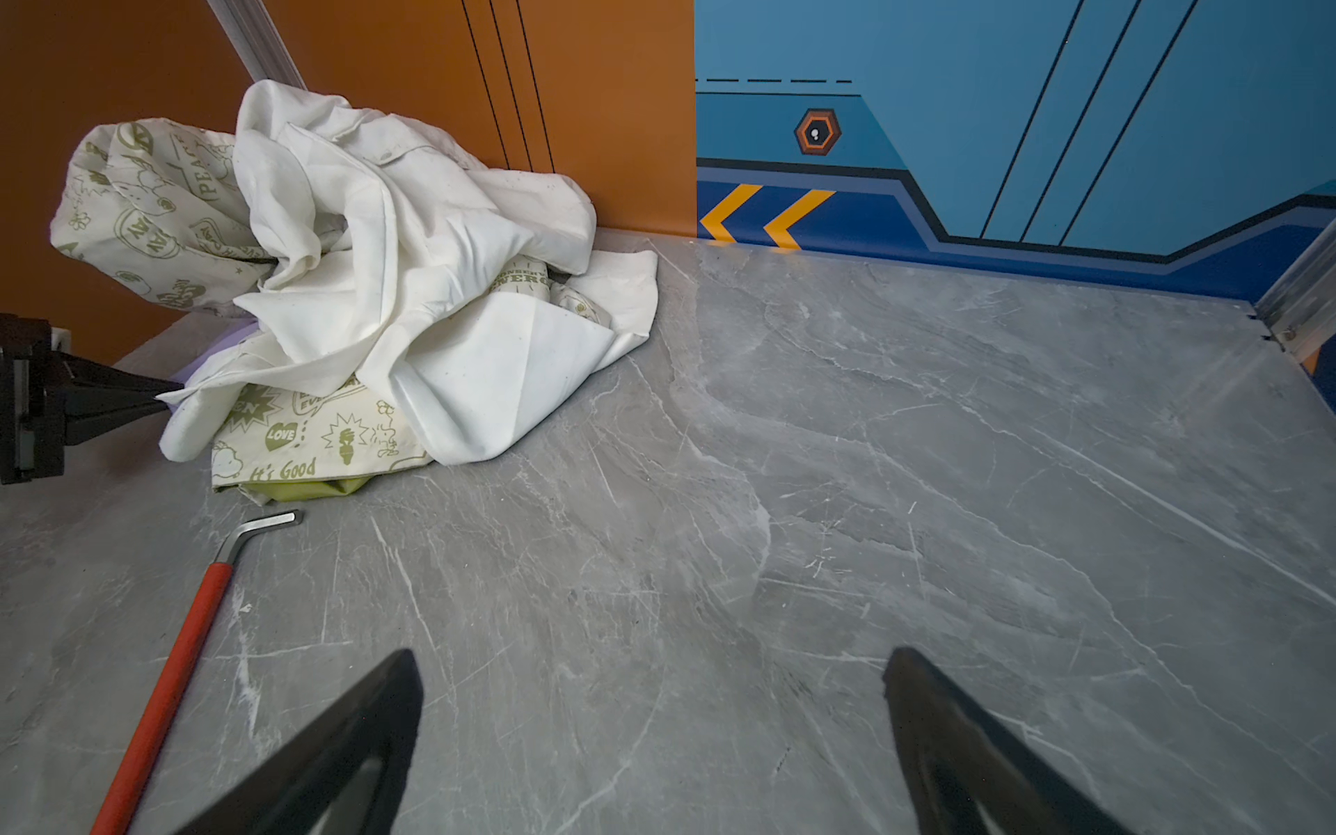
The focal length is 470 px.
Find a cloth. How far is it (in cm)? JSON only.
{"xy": [150, 218], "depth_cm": 35.1}
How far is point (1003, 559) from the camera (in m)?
0.30
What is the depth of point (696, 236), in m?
0.63
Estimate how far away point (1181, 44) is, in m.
0.37
